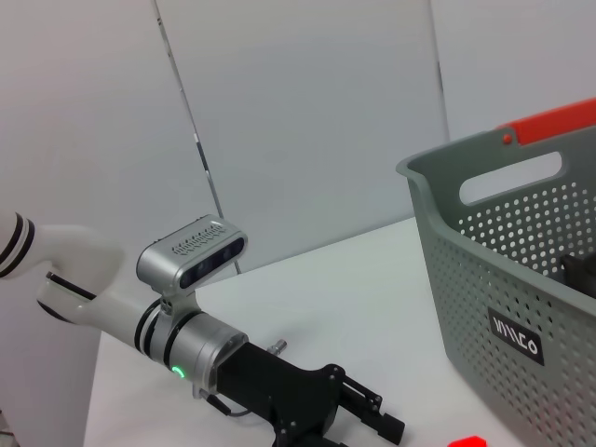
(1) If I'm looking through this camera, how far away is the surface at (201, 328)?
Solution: Around 50.3 cm
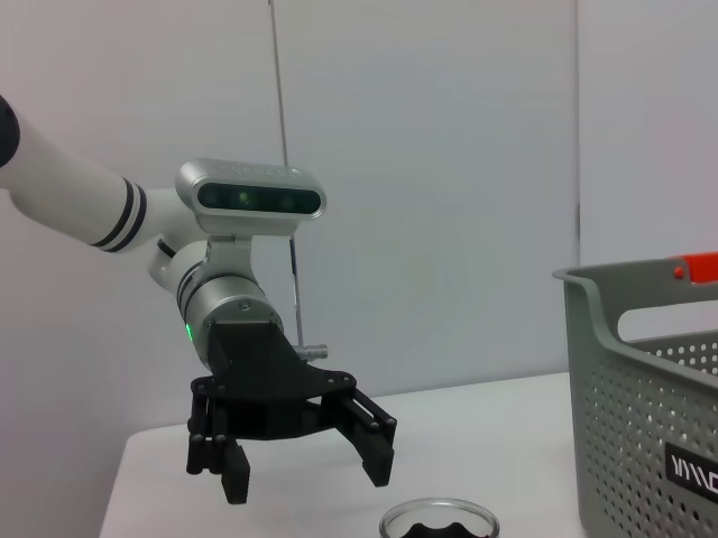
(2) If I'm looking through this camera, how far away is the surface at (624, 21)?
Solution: Around 87.5 cm
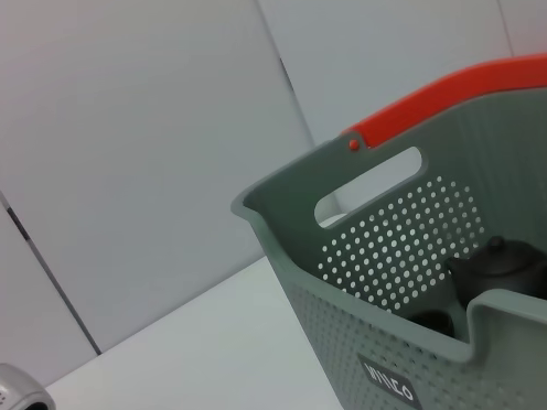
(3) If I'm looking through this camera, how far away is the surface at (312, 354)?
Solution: Around 64.9 cm
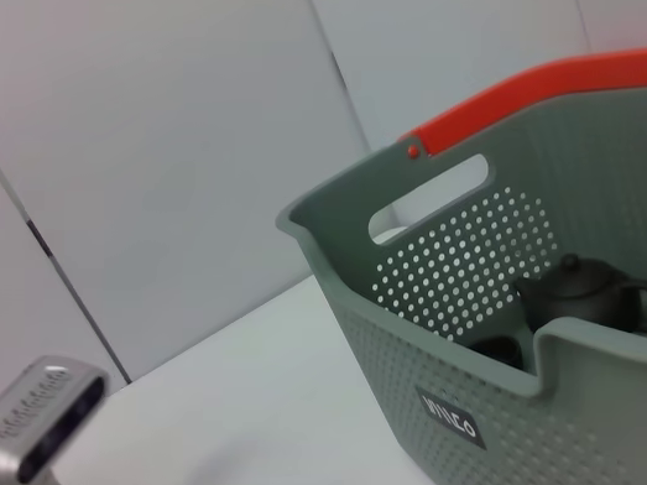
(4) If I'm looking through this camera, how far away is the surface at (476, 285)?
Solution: Around 58.9 cm
